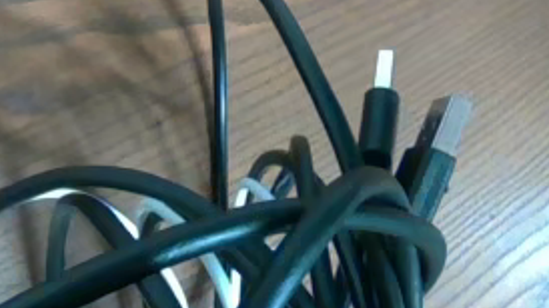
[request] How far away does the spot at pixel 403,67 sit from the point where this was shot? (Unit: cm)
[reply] Its depth is about 30.1 cm.
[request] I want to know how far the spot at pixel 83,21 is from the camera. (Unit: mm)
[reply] Estimated at 205 mm.
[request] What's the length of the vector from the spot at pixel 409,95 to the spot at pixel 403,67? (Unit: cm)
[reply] Roughly 1.3 cm.
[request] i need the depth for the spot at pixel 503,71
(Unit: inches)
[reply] It's roughly 13.8 in from the lens.
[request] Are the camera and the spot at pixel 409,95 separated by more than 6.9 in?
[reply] Yep.
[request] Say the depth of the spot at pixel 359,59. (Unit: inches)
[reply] About 11.2 in.
